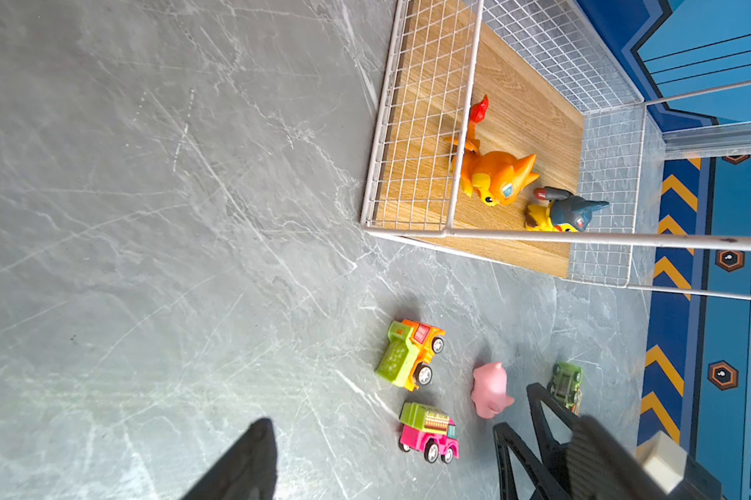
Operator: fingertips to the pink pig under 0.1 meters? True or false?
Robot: false
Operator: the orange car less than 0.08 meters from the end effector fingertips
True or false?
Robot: false
